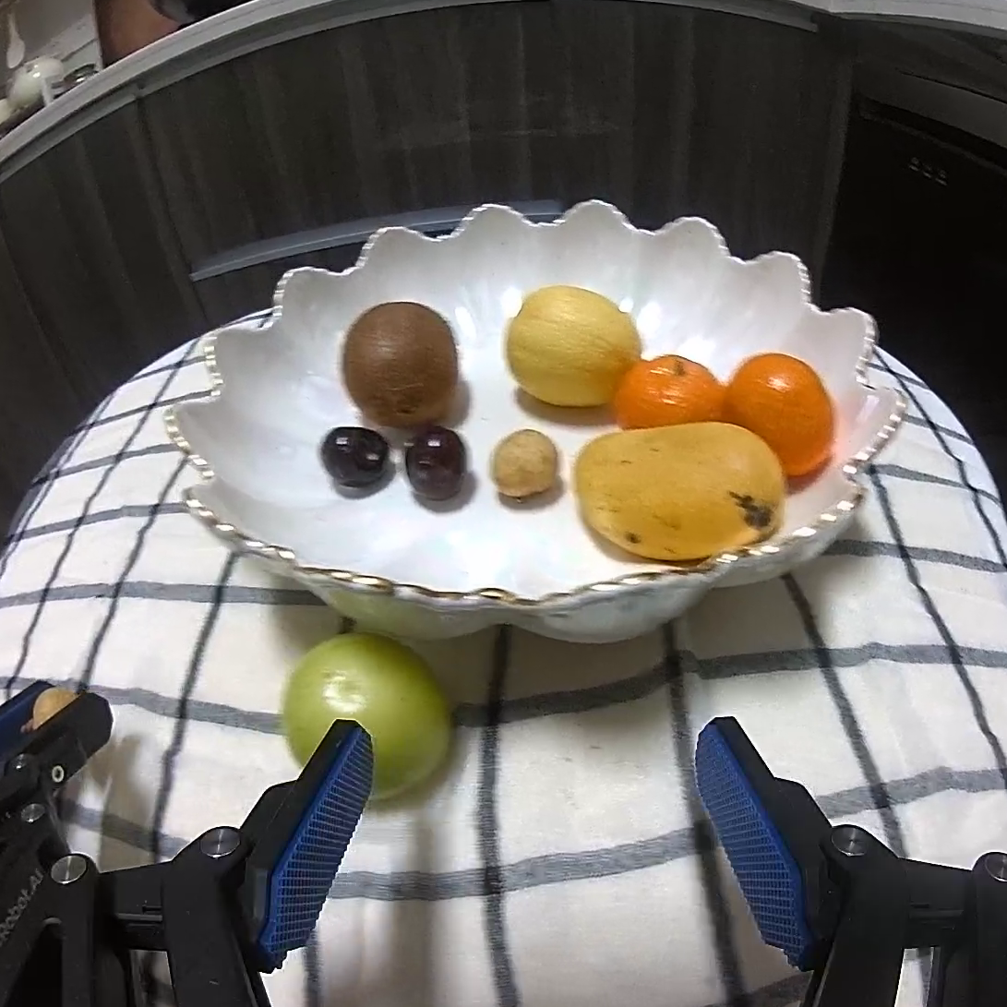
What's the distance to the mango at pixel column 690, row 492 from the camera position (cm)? About 16.9 cm
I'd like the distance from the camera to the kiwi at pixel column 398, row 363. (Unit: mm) About 221 mm
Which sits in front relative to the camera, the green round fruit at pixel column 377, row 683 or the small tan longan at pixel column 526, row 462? The green round fruit
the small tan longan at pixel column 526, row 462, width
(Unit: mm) About 25 mm
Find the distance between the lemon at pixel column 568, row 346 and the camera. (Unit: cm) About 22.0 cm
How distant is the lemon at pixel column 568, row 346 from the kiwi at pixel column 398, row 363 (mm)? About 71 mm
